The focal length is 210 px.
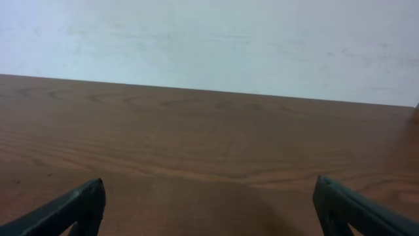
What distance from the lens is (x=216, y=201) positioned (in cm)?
29.2

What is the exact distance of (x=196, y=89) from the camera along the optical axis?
62.1 cm

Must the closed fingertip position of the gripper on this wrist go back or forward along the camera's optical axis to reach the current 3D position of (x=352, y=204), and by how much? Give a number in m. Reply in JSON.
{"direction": "back", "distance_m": 0.024}

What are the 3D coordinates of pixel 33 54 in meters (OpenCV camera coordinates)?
(-0.508, -0.182, 0.614)

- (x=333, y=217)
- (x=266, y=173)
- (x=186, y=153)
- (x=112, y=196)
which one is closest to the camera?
(x=333, y=217)

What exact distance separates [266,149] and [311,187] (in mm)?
100

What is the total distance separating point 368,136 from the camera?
17.93 inches

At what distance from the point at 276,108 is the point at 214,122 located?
0.181 meters

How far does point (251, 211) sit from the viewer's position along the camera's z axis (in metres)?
0.282

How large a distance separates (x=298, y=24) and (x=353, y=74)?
0.208 meters

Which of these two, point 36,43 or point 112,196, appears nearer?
point 112,196

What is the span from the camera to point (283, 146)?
0.409m

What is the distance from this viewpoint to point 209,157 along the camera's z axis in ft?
1.213

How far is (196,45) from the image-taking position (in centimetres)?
55.9

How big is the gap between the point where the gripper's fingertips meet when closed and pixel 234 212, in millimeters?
209

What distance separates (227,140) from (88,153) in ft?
0.820

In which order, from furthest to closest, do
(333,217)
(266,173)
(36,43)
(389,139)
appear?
(36,43)
(389,139)
(266,173)
(333,217)

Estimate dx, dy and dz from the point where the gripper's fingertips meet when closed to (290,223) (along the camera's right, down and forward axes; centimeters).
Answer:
(10.6, 10.1, 17.5)

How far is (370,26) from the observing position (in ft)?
1.666

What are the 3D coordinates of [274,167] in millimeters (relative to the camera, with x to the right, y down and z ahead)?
(113, 85, 357)

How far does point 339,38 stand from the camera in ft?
1.722

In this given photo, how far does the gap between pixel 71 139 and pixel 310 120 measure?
1.664ft

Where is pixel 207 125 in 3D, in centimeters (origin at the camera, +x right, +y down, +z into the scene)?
(0.1, 1.8, 45.7)

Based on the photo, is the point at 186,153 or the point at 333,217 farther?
the point at 186,153

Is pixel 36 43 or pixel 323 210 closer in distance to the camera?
pixel 323 210

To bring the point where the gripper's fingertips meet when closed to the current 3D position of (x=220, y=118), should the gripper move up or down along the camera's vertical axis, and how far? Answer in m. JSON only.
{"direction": "up", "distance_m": 0.032}

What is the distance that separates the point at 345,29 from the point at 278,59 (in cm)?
16.9
